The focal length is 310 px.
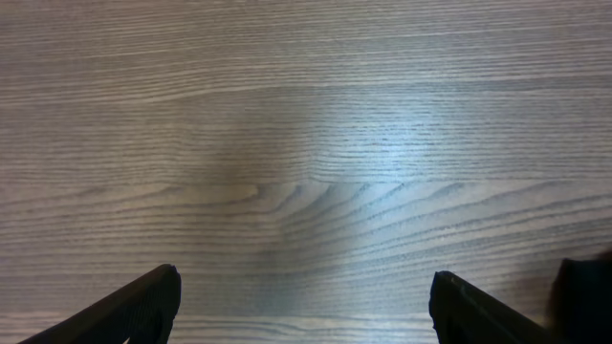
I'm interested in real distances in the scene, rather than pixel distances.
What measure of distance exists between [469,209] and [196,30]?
30.2cm

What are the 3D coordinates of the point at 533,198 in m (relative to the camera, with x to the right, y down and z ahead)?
(0.205, 0.023, 0.278)

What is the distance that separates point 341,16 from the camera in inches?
11.22

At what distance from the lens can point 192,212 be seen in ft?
0.95

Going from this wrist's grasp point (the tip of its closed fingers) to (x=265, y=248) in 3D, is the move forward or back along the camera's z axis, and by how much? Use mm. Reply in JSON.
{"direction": "forward", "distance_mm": 193}

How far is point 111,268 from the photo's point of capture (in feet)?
0.96

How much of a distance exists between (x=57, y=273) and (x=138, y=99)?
185mm

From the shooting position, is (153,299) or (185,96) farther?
(185,96)

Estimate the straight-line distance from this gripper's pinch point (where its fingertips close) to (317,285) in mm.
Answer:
204

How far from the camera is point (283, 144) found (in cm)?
28.7

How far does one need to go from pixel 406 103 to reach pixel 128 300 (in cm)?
26.6

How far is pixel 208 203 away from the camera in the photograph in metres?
0.29

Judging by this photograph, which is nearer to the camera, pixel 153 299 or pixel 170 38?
pixel 153 299

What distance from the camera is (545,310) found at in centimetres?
27.8

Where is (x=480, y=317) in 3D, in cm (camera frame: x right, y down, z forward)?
(3.9, 3.3, 7.0)

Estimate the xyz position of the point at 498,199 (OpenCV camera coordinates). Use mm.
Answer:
(174, 24, 279)

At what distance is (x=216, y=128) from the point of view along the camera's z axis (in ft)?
0.95

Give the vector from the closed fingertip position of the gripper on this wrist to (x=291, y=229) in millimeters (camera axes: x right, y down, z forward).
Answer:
(-14, 19, 192)

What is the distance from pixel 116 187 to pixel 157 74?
0.377 feet

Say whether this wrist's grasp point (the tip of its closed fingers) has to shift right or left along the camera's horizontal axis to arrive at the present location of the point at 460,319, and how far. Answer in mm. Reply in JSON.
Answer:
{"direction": "right", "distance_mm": 40}

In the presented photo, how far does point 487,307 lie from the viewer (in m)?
0.07

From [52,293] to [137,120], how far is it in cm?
18.7

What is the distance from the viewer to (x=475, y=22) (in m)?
0.28

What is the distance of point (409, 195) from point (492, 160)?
0.268 feet
